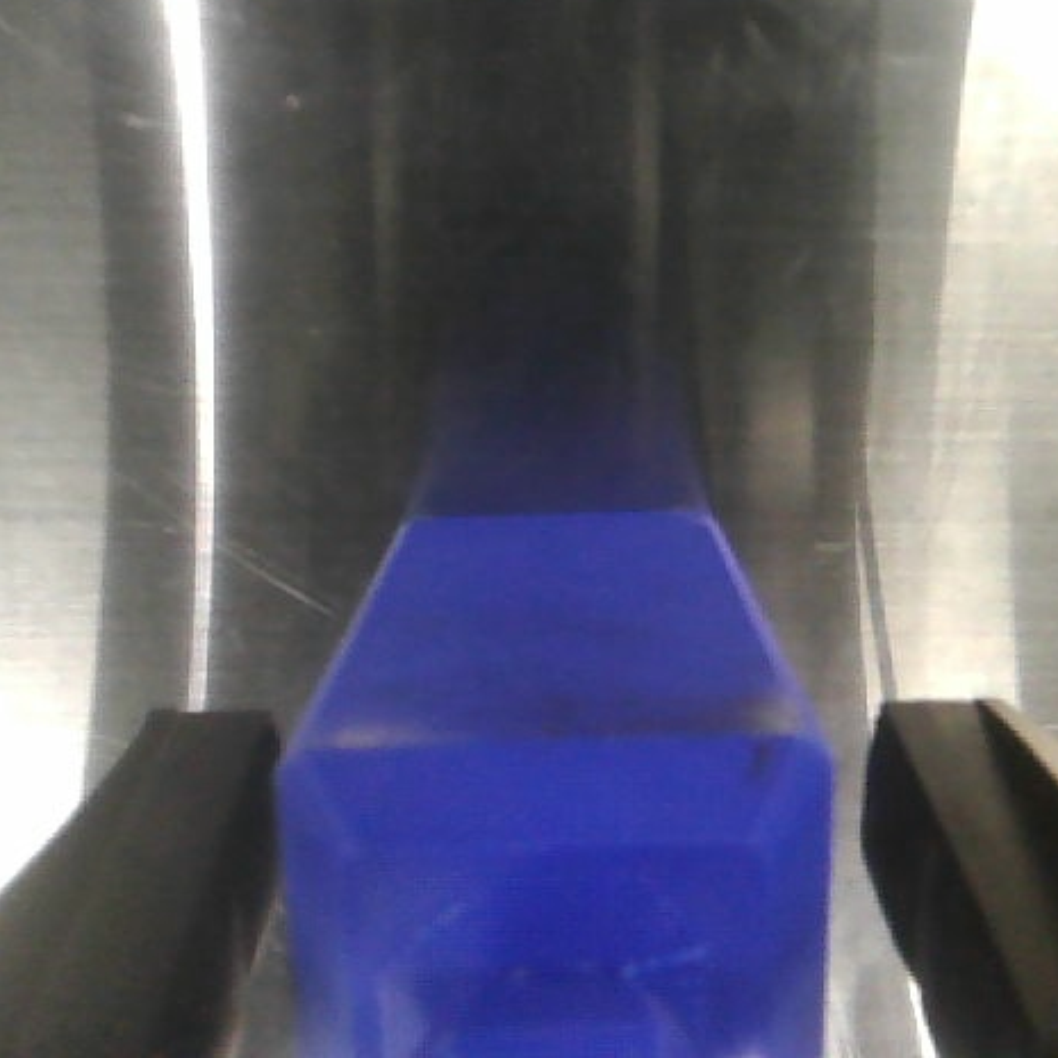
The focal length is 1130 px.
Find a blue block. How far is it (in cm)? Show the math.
Position in the image: (556, 774)
Endpoints: (280, 783), (829, 783)
Apparent size = 829 − 280 = 549 px
Actual size ≈ 4.4 cm
Depth = focal length × actual size ÷ apparent size = 1130 × 4.4 ÷ 549 = 9.1 cm
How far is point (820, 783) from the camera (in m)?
0.09
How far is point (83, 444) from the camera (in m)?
0.16
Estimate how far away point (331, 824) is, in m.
0.09
